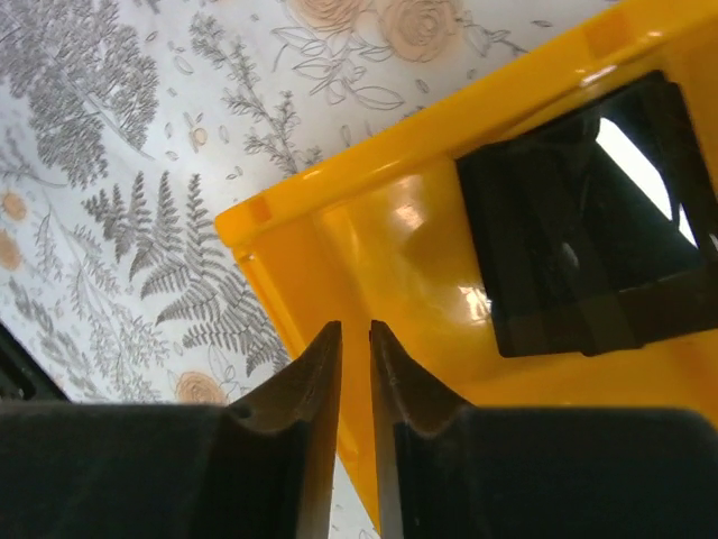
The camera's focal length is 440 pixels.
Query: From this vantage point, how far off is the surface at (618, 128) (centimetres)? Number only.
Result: 14.3
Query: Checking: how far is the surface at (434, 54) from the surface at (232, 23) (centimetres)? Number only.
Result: 9.0
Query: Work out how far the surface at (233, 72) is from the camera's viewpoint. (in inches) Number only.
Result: 7.7
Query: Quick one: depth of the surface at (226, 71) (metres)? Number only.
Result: 0.197
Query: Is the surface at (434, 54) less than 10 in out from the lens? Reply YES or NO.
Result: YES
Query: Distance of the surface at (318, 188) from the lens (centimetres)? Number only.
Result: 11.3
